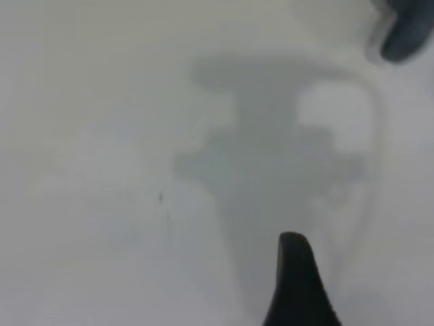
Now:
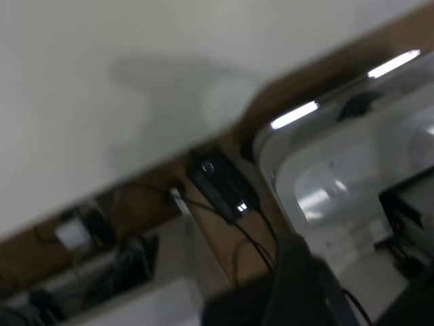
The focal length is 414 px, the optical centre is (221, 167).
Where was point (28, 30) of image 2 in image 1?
[240, 240]
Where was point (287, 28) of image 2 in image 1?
out of view
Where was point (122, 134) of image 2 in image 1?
out of view
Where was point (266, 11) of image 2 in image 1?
out of view
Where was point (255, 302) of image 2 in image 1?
on the gripper
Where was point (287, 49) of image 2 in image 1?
out of view
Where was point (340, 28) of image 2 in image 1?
out of view
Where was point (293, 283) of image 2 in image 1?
on the gripper
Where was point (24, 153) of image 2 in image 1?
out of view
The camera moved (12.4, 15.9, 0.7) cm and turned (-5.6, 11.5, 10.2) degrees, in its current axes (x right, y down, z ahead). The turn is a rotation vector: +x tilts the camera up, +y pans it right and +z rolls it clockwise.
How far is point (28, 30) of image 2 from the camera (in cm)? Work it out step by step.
Same point in image 1: (240, 240)
Lens distortion: small
With the camera's turn undone = (240, 240) rotated by (5.6, -11.5, -10.2) degrees = (166, 202)
Disparity in y = 202 - 30 = 172 px
Pixels from centre = 202 - 167 = 35 px
Depth = (focal length * move down - pixels from centre * move ahead) / disparity = (414 * 15.9 - 35 * 0.7) / 172 = (6582.6 - 24.5) / 172 = 6558.1 / 172 = 38.1 cm
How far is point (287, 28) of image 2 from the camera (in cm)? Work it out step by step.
Same point in image 1: out of view, so can't triangulate
Depth by eye ~ 39.7 cm
